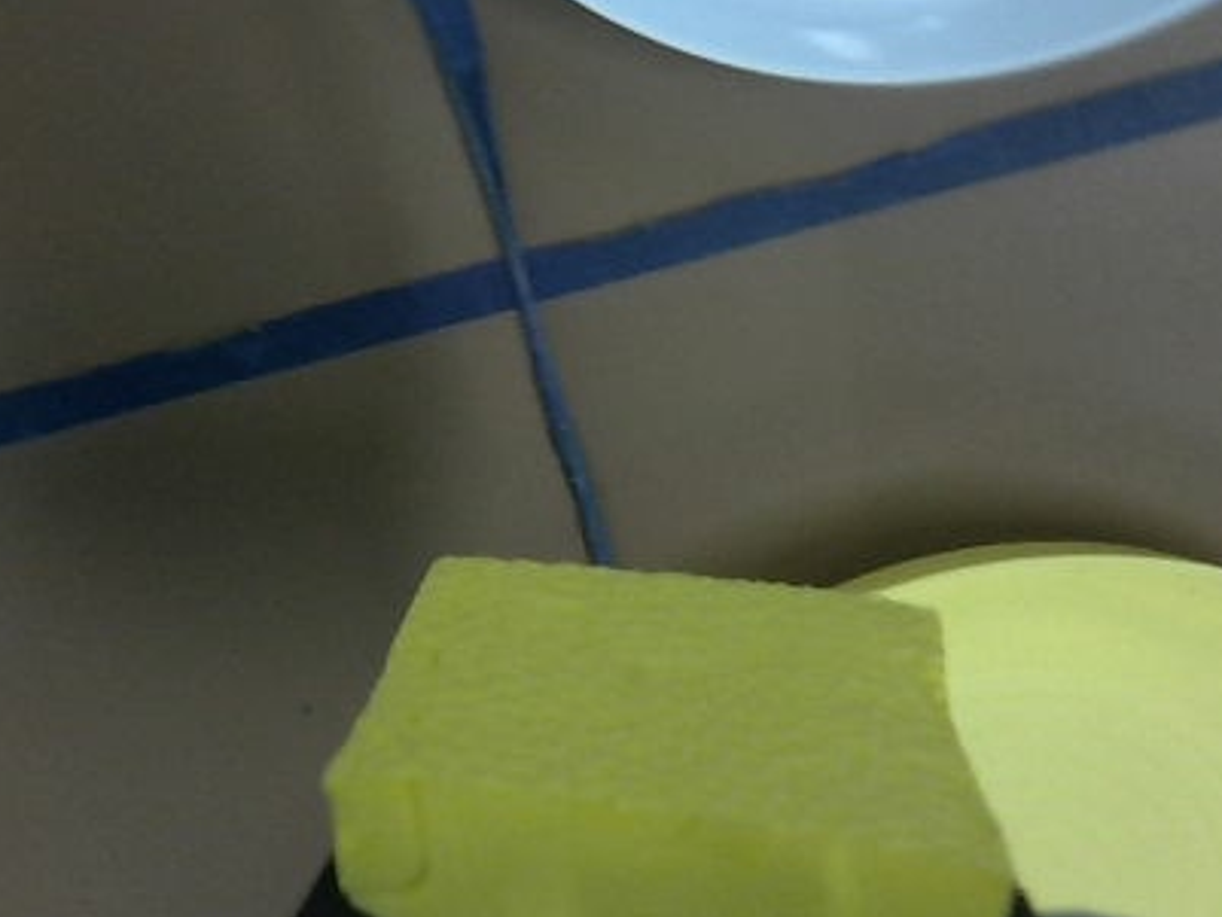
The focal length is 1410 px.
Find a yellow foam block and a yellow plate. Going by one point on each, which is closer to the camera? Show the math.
Yellow foam block: at (662, 817), depth ≈ 12.2 cm
Yellow plate: at (1217, 766), depth ≈ 28.5 cm
Depths: 12.2 < 28.5
Closer to the camera: yellow foam block
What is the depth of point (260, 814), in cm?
29.9
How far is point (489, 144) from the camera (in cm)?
24.7
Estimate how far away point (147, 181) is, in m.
0.25
